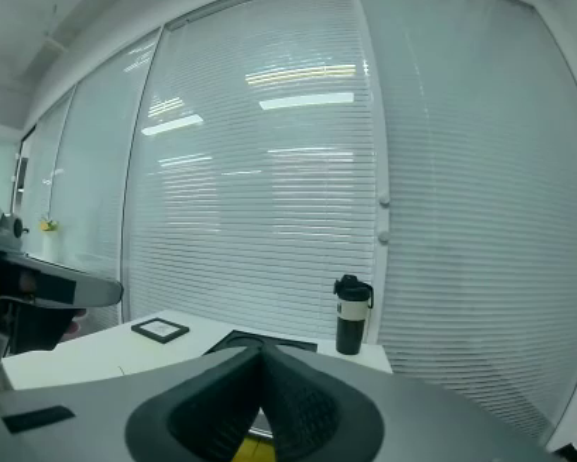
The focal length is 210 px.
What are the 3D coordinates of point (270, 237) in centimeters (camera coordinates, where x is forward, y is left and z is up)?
(66.6, 5.7, -2.0)

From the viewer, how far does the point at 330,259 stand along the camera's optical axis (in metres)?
0.625

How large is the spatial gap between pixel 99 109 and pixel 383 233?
1.663 meters

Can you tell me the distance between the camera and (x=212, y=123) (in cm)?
73.4

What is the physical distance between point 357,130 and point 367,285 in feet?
1.514

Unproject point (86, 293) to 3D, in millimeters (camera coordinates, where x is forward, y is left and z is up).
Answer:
(122, 159, -49)

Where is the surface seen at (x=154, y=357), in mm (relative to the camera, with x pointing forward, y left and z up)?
(397, 311, -298)

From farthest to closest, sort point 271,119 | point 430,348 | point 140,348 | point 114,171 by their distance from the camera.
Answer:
point 114,171 > point 271,119 > point 430,348 > point 140,348

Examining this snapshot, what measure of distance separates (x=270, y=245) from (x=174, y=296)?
0.441m

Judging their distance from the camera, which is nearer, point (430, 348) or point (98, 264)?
point (430, 348)

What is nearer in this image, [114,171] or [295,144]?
[295,144]

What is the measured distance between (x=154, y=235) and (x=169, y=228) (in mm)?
91

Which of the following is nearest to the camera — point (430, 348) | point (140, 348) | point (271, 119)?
point (140, 348)

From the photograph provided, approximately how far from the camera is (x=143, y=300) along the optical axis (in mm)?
771

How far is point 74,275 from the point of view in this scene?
0.376ft

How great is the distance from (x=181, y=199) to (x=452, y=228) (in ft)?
2.999

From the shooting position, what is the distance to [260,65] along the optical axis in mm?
707

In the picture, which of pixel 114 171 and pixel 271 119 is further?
pixel 114 171

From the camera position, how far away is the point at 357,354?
0.505 metres

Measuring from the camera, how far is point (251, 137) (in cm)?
69.7

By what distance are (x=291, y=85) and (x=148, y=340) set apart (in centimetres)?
92.5

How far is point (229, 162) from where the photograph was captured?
0.710m

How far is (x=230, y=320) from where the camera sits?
67.5 cm
